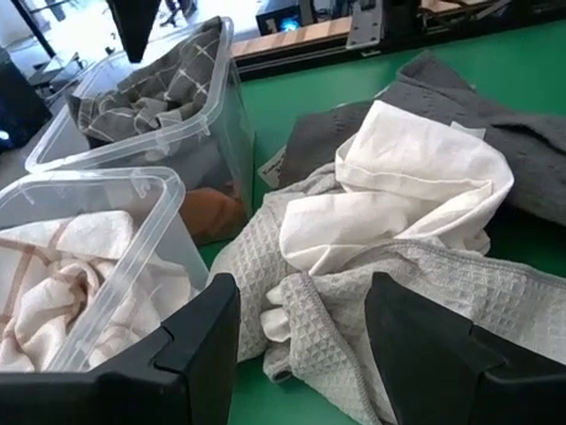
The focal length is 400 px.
The arm's lateral step to align the jaws with the white towel at (35, 270) is 18.4 cm to the left.
Measured from the camera, the white towel at (35, 270) is 29.8 cm away.
